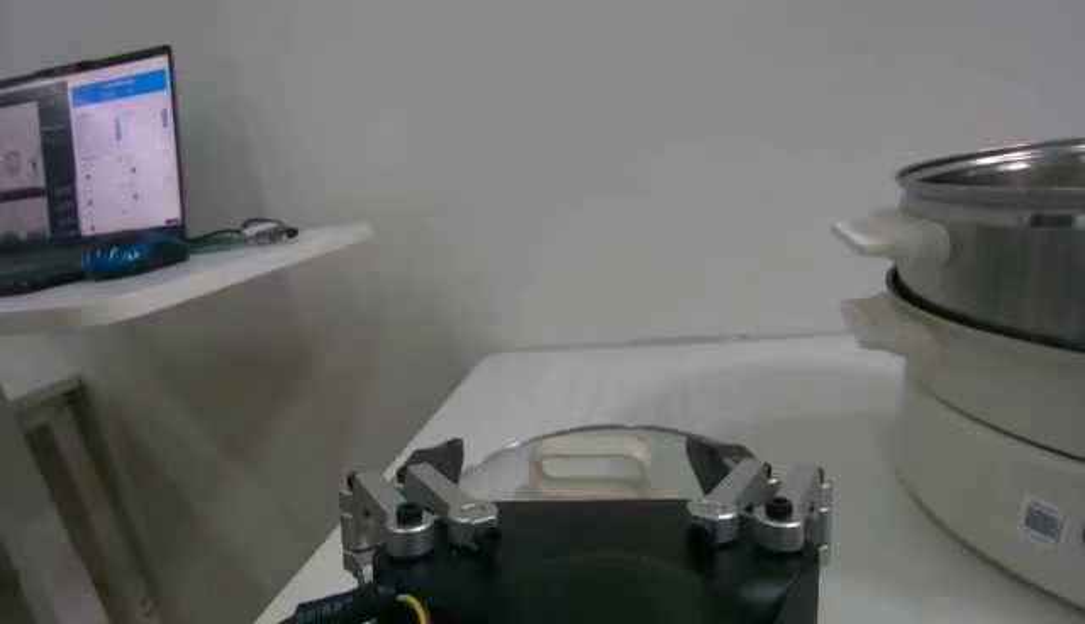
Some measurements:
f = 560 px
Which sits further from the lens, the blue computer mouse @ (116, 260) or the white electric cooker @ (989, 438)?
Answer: The blue computer mouse.
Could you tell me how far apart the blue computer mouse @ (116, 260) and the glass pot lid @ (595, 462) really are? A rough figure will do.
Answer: 0.44 metres.
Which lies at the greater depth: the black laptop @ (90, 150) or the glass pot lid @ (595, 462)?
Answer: The black laptop.
